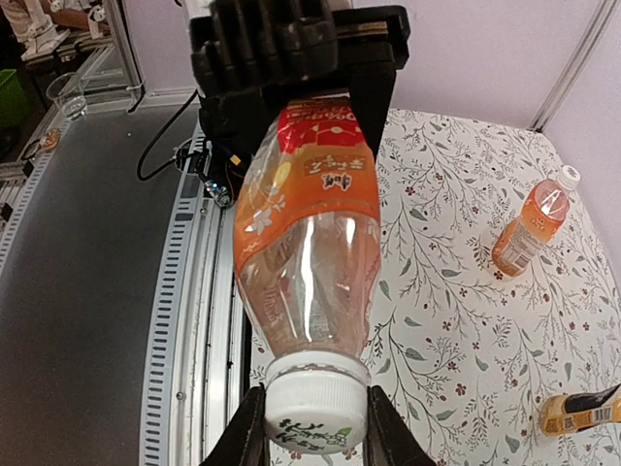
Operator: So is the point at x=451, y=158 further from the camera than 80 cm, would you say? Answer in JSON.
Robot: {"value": false}
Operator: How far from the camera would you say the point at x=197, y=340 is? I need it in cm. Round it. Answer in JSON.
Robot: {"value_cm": 39}
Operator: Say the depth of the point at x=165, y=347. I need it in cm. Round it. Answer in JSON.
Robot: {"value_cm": 38}
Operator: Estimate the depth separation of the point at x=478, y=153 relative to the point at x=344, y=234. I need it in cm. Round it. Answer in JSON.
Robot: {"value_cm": 52}
